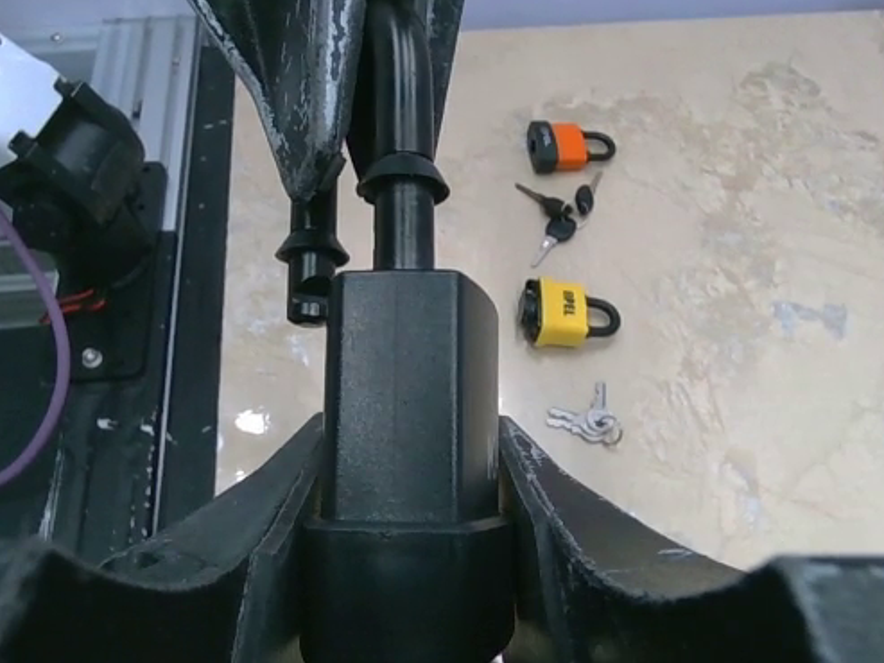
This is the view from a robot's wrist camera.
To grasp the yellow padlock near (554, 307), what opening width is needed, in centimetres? 4.6 cm.
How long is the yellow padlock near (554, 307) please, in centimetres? 7.4 cm.
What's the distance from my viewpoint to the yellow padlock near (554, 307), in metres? 0.494 m.
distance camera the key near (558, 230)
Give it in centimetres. 55.7 cm.
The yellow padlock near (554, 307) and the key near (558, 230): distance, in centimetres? 9.1 cm.
